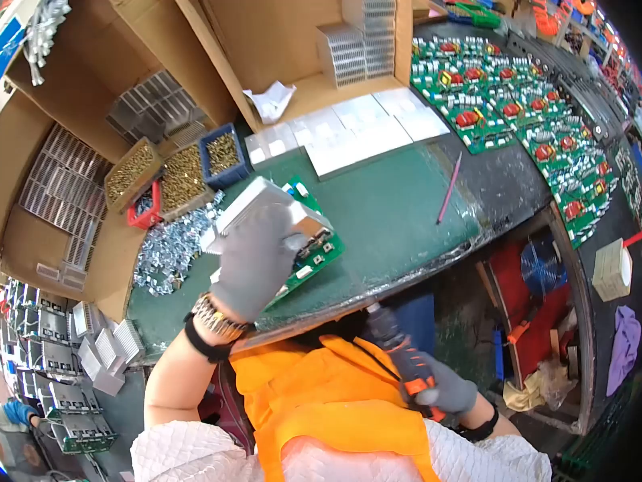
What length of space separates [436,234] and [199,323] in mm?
406

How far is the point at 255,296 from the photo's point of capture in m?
0.269

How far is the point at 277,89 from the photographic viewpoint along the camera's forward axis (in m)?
0.559

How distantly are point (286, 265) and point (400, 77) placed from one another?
577mm

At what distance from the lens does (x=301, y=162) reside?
499mm

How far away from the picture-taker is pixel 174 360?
0.241 metres

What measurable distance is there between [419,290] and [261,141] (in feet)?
3.114

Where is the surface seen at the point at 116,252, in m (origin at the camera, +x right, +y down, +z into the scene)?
(-0.539, 0.038, 0.488)

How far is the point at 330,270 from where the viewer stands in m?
0.429

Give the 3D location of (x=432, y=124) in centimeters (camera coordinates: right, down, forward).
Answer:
(25.4, -25.2, 46.3)

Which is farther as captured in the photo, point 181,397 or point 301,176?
point 301,176

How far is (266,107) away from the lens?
1.686 feet

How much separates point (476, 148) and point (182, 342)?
0.658m

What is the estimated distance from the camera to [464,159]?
45.8 cm

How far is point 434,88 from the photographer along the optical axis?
526 mm

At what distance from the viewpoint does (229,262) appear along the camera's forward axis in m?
0.261

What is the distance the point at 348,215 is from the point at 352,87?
1.135ft

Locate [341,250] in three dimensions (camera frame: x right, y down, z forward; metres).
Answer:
(0.030, 0.014, 0.356)

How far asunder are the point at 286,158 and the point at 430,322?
0.494 m
